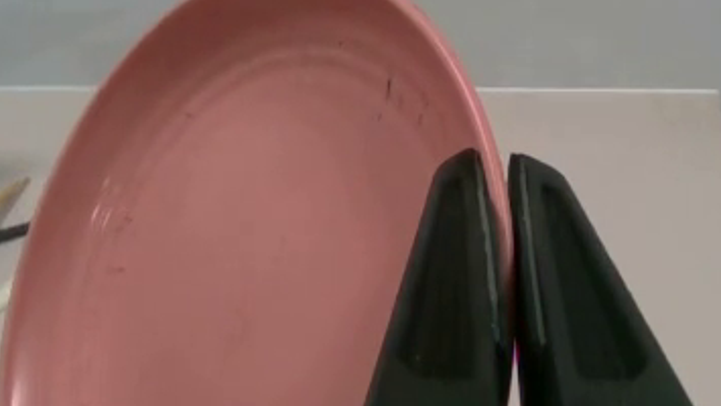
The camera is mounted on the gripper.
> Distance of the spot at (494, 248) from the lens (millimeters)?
99 mm
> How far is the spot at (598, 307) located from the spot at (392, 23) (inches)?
3.3 in
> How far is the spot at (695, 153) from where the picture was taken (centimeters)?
68.8 cm
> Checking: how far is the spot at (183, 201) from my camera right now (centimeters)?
19.2 cm
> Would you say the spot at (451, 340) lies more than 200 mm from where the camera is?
No
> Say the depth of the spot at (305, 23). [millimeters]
167 mm
